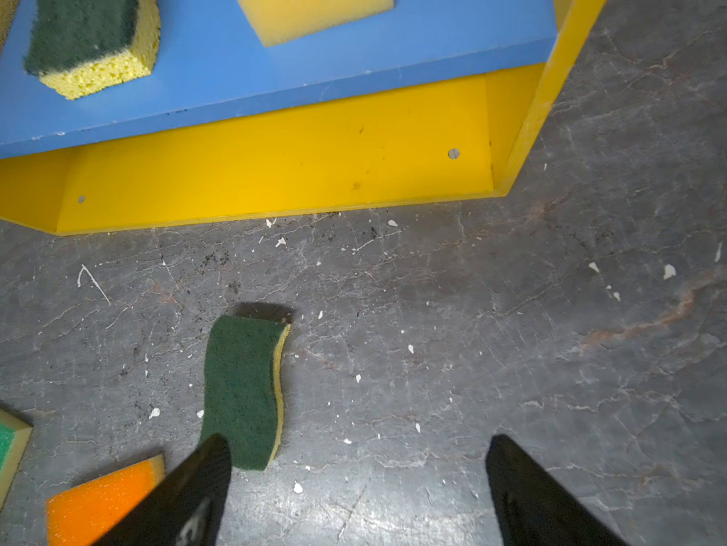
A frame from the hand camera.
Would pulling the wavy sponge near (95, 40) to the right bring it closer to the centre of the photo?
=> yes
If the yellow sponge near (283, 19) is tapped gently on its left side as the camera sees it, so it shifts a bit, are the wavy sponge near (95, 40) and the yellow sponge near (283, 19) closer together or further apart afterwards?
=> further apart
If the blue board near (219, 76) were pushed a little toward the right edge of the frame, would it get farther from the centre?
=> no
